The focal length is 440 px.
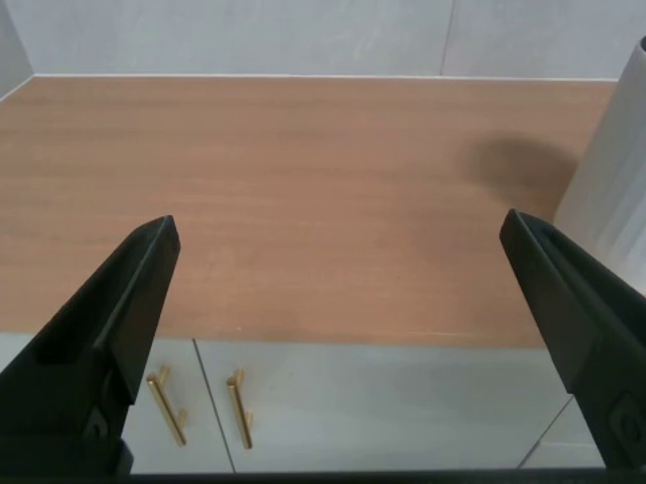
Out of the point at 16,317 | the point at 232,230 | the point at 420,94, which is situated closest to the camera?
the point at 16,317

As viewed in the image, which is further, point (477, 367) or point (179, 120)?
point (179, 120)

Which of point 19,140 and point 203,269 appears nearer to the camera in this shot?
point 203,269

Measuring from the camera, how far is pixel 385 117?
2.308ft

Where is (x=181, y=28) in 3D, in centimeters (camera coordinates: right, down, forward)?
(-25.5, -38.3, 77.0)

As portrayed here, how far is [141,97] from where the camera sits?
2.478 ft

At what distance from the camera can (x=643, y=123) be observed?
0.35m

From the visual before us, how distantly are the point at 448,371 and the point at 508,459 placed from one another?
0.959 feet

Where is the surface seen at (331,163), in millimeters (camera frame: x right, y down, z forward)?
(11, -108, 597)

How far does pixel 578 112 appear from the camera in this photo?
28.80 inches

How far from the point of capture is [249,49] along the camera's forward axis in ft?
2.61

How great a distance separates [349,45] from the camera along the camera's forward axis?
0.79m

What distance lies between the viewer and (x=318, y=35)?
0.78m

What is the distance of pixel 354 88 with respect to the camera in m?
0.79

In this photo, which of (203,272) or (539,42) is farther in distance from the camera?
(539,42)

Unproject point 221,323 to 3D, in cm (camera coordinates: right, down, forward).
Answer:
(-9.3, 7.4, 39.3)

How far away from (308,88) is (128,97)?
0.32 metres

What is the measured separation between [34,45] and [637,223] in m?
0.97

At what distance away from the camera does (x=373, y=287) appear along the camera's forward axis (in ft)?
1.41

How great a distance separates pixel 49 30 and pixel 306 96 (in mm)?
488

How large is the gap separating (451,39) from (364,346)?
0.64 metres

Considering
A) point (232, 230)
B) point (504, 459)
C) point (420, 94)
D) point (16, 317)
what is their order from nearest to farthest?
1. point (16, 317)
2. point (232, 230)
3. point (504, 459)
4. point (420, 94)

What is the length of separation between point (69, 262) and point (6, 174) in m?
0.23
